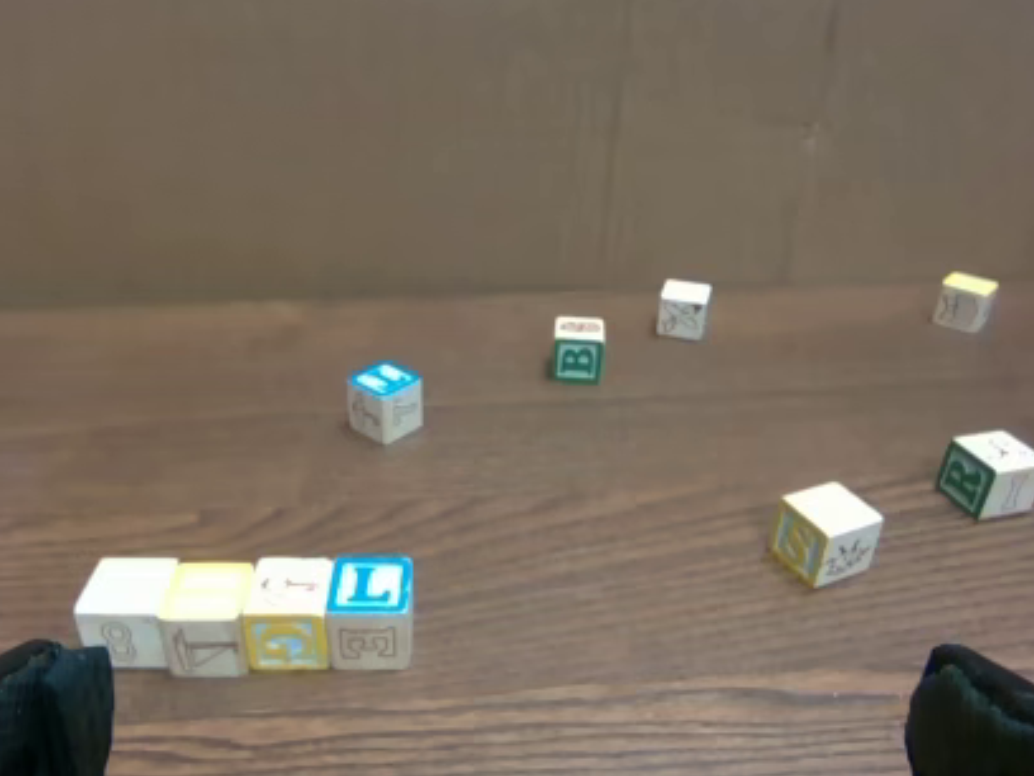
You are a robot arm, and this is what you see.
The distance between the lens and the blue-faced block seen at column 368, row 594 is 30.1 centimeters.
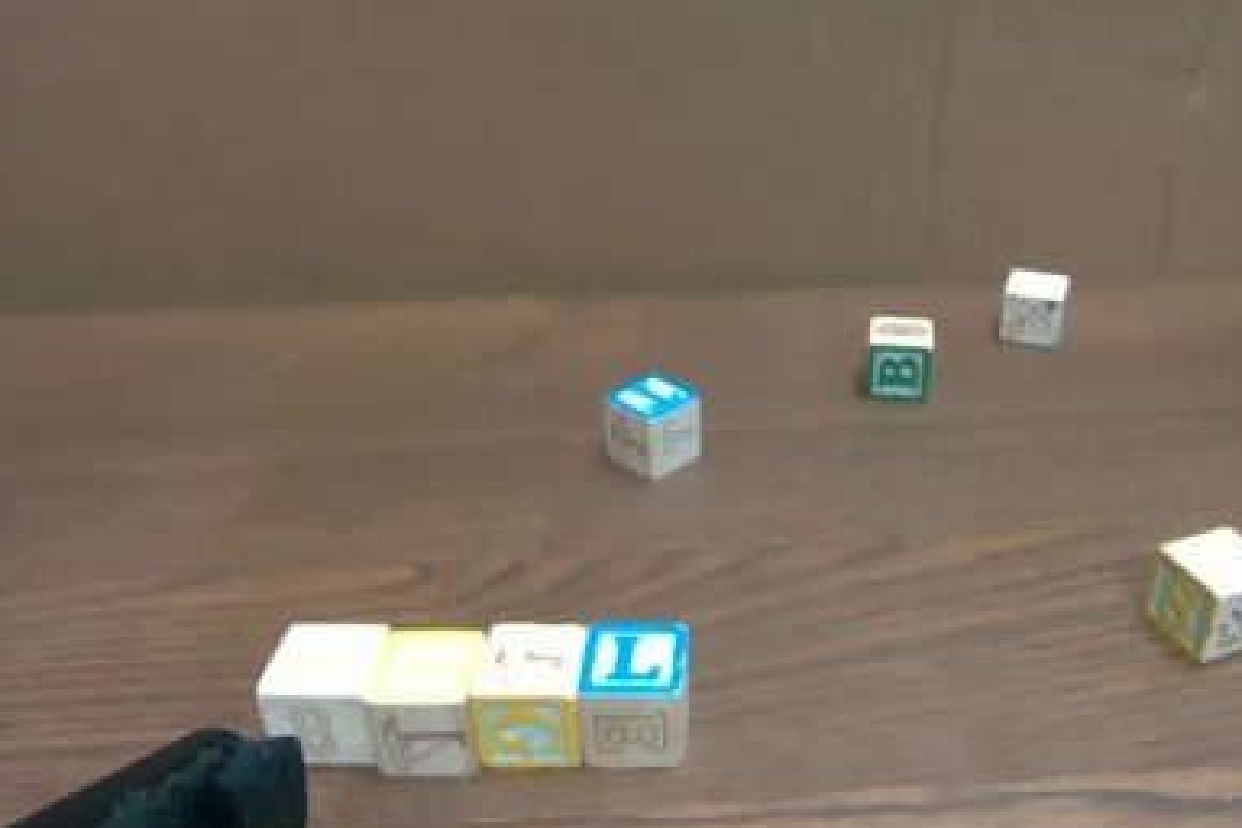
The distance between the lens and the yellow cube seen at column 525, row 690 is 29.5 centimeters.
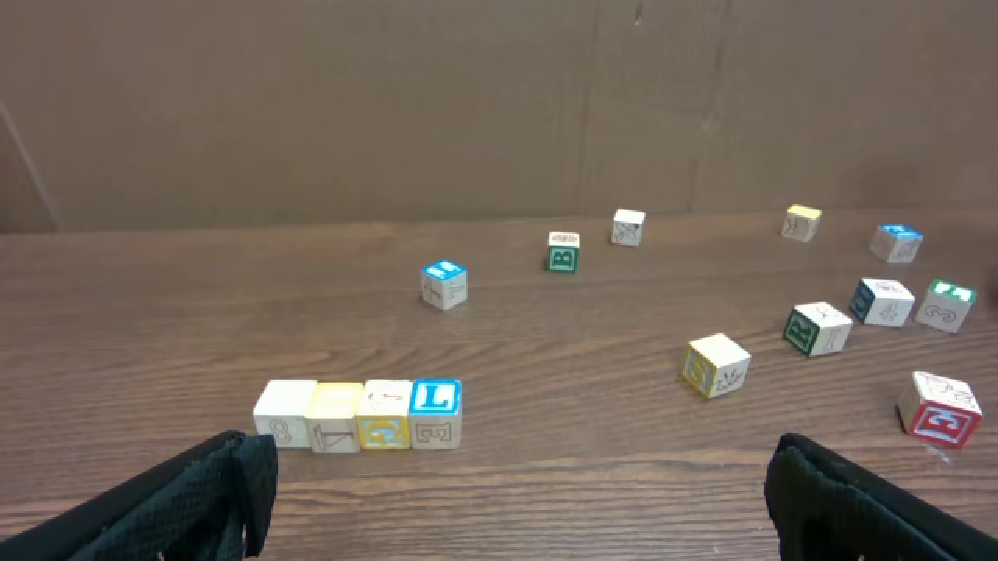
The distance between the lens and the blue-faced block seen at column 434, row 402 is 30.1 centimeters.
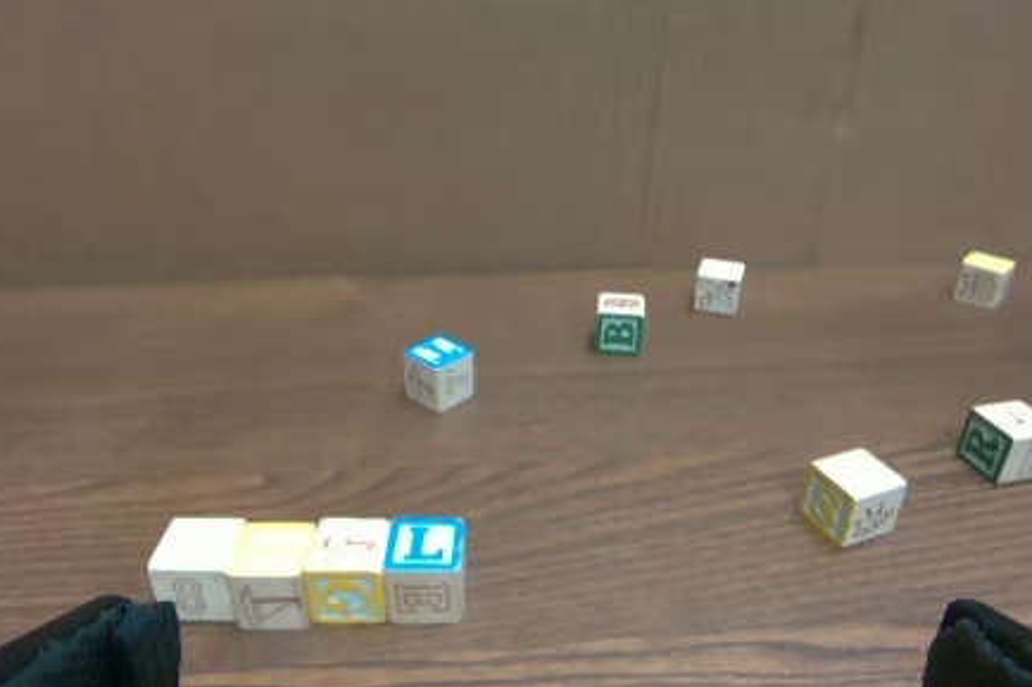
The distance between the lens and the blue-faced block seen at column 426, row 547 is 30.2 centimeters.
